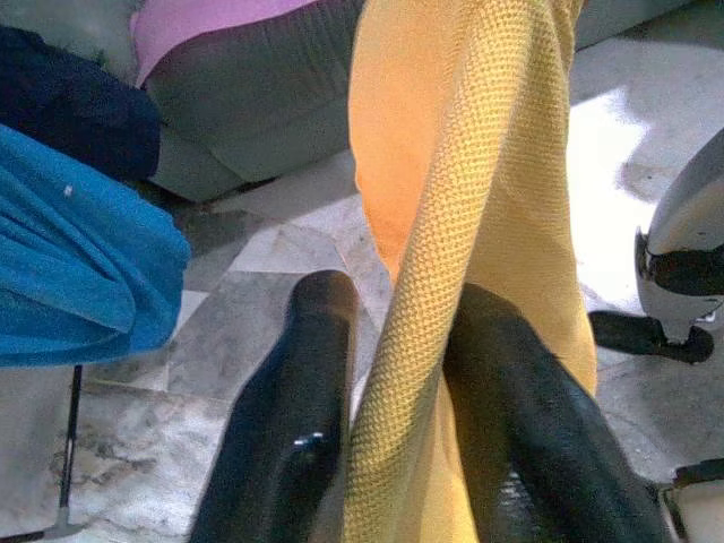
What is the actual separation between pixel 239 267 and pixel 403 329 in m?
1.048

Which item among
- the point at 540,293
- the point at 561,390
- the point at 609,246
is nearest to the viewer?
the point at 561,390

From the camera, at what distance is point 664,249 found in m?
0.449

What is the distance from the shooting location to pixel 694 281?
17.67 inches

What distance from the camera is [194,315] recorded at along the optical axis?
1.059m

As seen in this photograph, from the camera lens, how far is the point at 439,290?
0.065 meters

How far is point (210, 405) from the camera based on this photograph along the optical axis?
95.7 centimetres

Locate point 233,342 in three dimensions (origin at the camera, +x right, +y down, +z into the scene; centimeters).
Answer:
(-28.7, 15.8, 99.8)

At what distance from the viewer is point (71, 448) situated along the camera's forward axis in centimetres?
100.4

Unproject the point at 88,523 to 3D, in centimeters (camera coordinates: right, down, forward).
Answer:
(-57.5, 52.7, 94.6)

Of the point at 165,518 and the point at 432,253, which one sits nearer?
the point at 432,253

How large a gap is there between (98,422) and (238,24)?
2.932 feet

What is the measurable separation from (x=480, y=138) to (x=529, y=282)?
62 mm

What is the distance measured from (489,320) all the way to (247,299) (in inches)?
39.47

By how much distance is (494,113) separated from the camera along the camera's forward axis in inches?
2.55

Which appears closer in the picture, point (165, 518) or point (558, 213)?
point (558, 213)

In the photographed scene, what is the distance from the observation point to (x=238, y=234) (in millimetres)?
1111

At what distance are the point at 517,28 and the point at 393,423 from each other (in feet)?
0.197

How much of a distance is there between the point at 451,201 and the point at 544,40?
3.2 centimetres

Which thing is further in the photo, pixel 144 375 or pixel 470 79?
pixel 144 375

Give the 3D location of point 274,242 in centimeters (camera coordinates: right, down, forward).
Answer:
(-21.2, -6.4, 106.8)

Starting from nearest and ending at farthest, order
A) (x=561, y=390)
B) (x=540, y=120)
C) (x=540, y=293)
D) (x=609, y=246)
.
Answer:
(x=561, y=390), (x=540, y=120), (x=540, y=293), (x=609, y=246)

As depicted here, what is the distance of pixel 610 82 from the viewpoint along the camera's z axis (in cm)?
100.3
